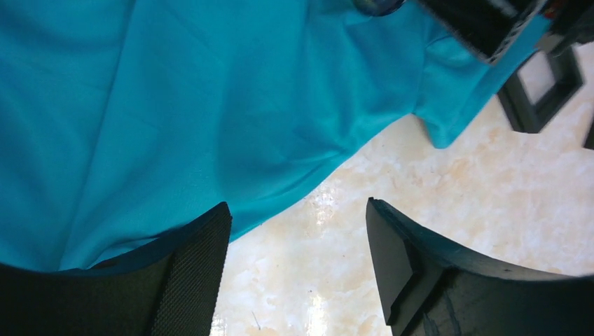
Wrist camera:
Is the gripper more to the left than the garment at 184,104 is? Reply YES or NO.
NO.
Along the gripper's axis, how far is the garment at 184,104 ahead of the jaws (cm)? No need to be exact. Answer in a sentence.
Projected onto the approach axis, the distance from the fingertips to the garment at 184,104 comes to 7 cm.
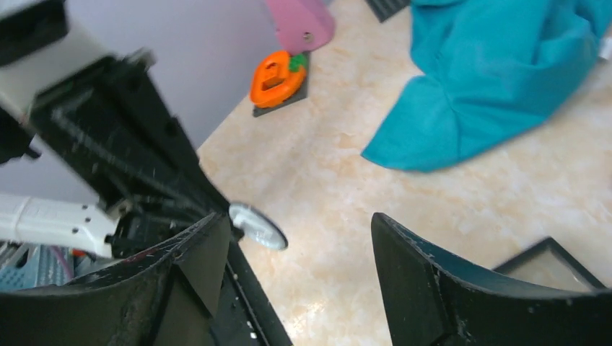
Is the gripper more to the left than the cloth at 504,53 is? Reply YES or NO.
YES.
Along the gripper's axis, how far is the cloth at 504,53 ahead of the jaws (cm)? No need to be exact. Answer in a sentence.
Projected onto the approach axis, the distance from the fingertips to the cloth at 504,53 comes to 24 cm.
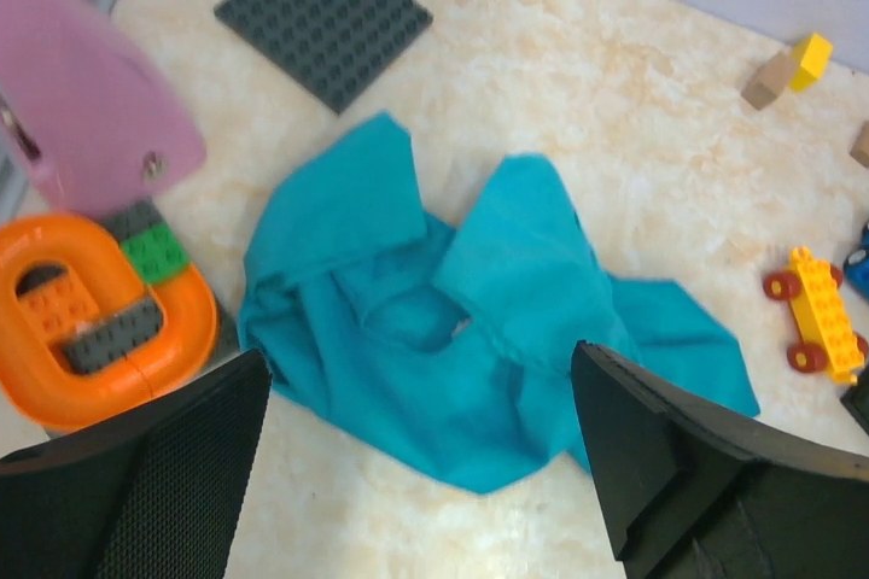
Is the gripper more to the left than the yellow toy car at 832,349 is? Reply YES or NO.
YES.
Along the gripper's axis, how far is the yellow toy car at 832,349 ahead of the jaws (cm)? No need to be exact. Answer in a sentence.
Projected onto the approach axis, the distance from the fingertips to the yellow toy car at 832,349 comes to 16 cm.
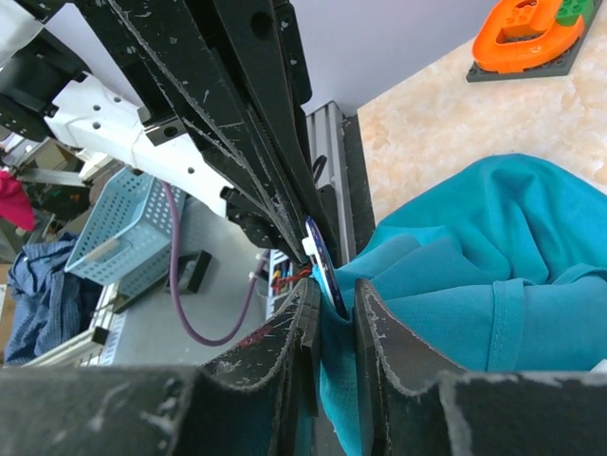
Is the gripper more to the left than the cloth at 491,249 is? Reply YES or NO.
YES.
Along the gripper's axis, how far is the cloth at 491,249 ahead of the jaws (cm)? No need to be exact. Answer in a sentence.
Projected onto the approach axis, the distance from the fingertips to the cloth at 491,249 comes to 14 cm.
